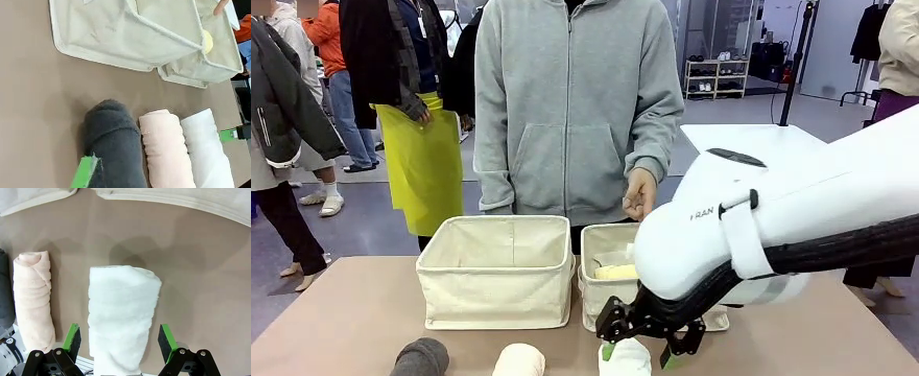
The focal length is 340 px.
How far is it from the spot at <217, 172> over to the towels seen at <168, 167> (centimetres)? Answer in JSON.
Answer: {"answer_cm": 17}
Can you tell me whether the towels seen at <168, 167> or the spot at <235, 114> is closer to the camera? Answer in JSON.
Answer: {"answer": "towels seen at <168, 167>"}
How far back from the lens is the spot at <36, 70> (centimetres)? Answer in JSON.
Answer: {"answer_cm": 46}
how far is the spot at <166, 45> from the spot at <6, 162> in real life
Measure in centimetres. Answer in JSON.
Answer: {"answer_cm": 33}
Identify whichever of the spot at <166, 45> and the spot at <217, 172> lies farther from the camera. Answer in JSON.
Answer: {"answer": "spot at <217, 172>"}
